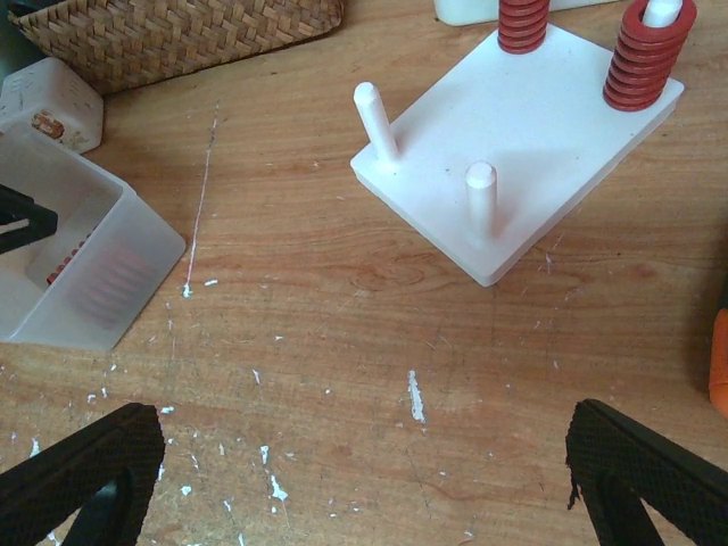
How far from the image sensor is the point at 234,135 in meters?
0.349

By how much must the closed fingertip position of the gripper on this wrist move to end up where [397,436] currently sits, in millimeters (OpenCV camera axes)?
(19, 53, 134)

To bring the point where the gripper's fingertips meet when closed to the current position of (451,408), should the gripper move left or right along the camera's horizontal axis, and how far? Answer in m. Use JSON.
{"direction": "right", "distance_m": 0.046}

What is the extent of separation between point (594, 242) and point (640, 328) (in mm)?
51

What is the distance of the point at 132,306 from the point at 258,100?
0.187 metres

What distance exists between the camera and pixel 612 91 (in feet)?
0.804

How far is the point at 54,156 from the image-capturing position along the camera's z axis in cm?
32.7

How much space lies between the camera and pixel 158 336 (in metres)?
0.296

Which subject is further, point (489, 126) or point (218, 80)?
point (218, 80)

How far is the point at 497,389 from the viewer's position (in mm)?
225

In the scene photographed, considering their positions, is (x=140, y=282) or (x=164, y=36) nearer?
(x=140, y=282)

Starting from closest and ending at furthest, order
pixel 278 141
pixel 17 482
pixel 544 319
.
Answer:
pixel 17 482, pixel 544 319, pixel 278 141

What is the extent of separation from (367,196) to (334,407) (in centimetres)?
13.5

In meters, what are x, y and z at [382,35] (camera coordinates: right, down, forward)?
(0.018, -0.185, 0.347)

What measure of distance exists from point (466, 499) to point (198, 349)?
181 millimetres

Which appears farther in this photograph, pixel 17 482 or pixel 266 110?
pixel 266 110

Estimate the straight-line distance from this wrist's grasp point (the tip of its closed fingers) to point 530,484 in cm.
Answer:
15.1

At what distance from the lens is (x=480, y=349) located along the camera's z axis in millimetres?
235

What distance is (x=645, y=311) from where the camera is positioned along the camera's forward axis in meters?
0.220

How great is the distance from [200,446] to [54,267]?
206 millimetres

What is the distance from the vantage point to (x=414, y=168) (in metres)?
0.273

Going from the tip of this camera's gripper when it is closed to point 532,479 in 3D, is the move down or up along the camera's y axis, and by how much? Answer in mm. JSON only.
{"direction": "down", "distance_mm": 65}

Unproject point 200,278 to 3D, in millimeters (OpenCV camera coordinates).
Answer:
(-110, 5, 305)

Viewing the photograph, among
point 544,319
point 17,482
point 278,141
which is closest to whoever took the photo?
point 17,482

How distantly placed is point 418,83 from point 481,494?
0.266 meters

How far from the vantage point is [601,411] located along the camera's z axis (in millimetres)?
83

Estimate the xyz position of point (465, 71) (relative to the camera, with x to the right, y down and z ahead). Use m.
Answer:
(0.070, -0.132, 0.291)
